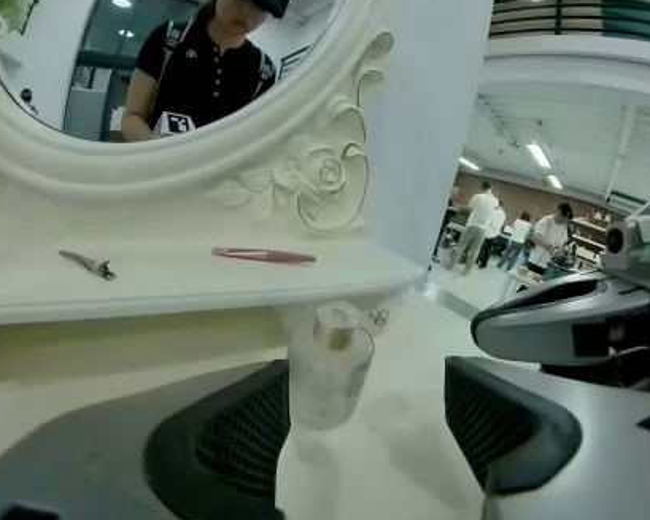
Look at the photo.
> What depth does the camera see the container seen at (328, 371) at (cm)?
approx. 16.5 cm
> How far does the spot at pixel (549, 342) lie from the point of view of this shot (cm)?
approx. 9.1 cm
> Give an estimate of the distance between the spot at pixel (399, 401) and the container seen at (328, 371). (Unit: cm)
approx. 11.0 cm
> How far is the spot at pixel (280, 182) to the spot at pixel (587, 287) (cm)?
approx. 31.0 cm
> From this vantage point, how far off is the spot at pixel (399, 275) (cm)?
approx. 28.0 cm
> What is the distance between the camera and the spot at pixel (399, 401) (cm)?
approx. 21.8 cm
